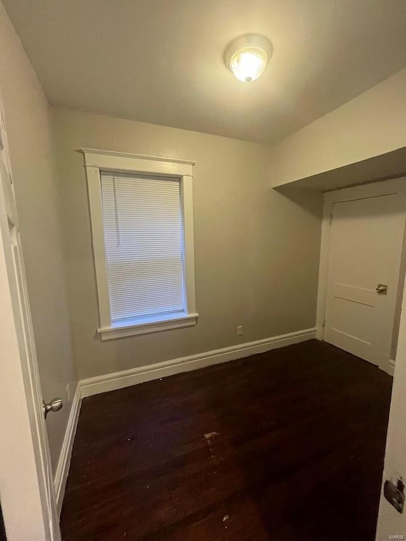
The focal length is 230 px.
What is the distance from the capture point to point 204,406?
6.70 feet

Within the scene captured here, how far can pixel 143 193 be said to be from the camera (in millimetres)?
2260

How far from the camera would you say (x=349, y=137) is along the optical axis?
188 cm

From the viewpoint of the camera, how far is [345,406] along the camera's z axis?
200 cm

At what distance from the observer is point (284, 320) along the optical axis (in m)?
3.11

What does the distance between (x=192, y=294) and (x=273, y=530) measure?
179 centimetres

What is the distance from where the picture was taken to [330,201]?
3.04 metres

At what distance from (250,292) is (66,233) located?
81.5 inches

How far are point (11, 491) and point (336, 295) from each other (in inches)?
133

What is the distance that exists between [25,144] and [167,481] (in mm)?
2128

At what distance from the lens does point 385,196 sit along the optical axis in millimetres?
2475

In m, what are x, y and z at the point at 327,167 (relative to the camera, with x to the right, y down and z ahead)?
(1.14, -0.95, 2.10)

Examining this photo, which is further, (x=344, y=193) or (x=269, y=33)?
(x=344, y=193)

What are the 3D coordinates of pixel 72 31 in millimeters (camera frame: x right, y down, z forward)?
(-703, -1289, 1226)

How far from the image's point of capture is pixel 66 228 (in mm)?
1991

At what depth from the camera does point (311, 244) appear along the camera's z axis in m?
3.12

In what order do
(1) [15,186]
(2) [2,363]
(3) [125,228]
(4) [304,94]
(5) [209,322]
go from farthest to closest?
(5) [209,322], (3) [125,228], (4) [304,94], (1) [15,186], (2) [2,363]

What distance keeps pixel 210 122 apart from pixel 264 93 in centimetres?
59

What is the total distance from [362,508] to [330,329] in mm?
2177

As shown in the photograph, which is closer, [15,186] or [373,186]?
[15,186]

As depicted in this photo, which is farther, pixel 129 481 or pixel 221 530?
pixel 129 481

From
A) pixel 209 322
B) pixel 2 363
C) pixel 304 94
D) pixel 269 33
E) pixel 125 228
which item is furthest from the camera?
pixel 209 322

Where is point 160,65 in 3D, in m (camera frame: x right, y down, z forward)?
(-0.27, -1.32, 1.46)
